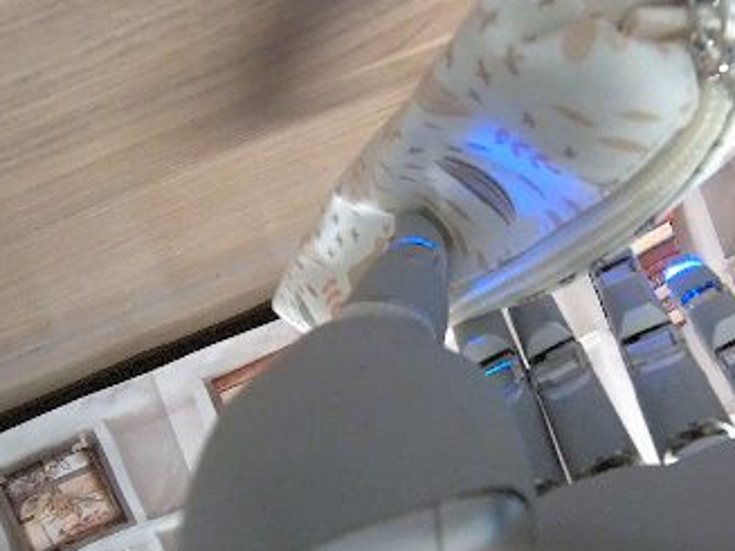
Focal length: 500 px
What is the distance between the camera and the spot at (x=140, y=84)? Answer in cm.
22.6 centimetres
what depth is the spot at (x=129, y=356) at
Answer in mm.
765 millimetres
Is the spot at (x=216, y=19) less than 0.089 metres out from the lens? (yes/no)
no
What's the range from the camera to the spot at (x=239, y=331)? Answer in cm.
76.4 centimetres
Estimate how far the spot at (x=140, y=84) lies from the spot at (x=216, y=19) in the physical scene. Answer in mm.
43 millimetres
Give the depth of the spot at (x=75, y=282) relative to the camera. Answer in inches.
16.3 inches
